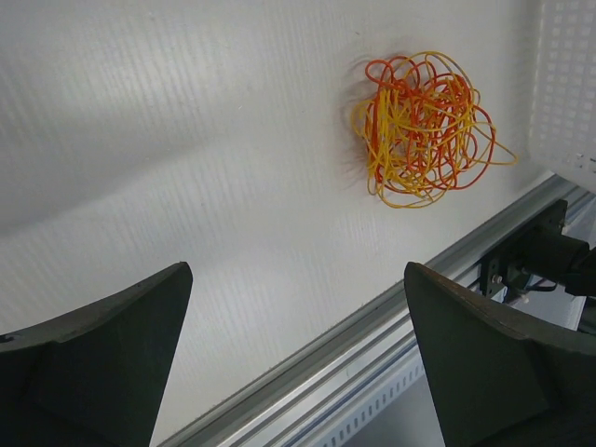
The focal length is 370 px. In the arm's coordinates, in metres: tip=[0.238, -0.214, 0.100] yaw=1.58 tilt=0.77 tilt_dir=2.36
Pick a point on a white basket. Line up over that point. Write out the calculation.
White basket: at (563, 120)
Going straight down, the gripper lands at: (214, 214)
Error right in the image ≈ 0.353 m
Error up in the image ≈ 0.039 m
Image right, in the arm's axes = (cos(yaw), sin(yaw)) = (cos(1.58), sin(1.58)) = (-0.009, 1.000)
Image up, in the arm's axes = (-sin(yaw), cos(yaw)) = (-1.000, -0.009)
Move = error right × image right + error up × image up = 0.353 × (-0.009, 1.000) + 0.039 × (-1.000, -0.009) = (-0.042, 0.353) m
Goal = tip + move = (0.238, -0.214) + (-0.042, 0.353) = (0.196, 0.139) m
Length of the move = √((-0.042)² + 0.353²) = 0.355 m
Lined up before the move (within 0.02 m)? 0.355 ≥ 0.02, so no
